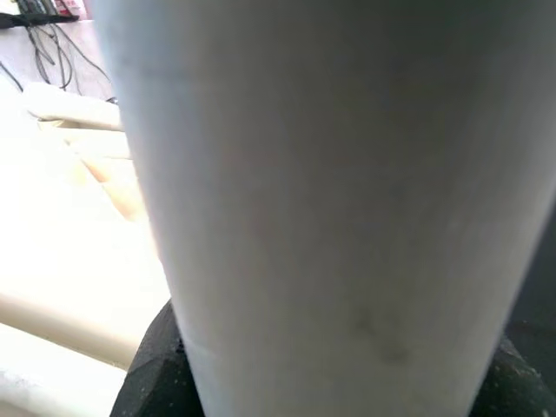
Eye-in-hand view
The surface at <264, 269>: more than 3 inches from the lens or not? Yes or no?
Answer:
No.
Can you measure the surface at <532, 164> to the surface at <395, 146> in inches?
Answer:
0.9
How far away from the viewer does the surface at <505, 34> sit in inches?
Answer:
1.5
Quick one: depth of the surface at <185, 263> in inches?
Answer:
2.2
The surface at <479, 62>: more than 0.8 inches from the lens or not? Yes or no?
Answer:
Yes.
From the camera, how far is the surface at <413, 178> in inches?
Answer:
1.7
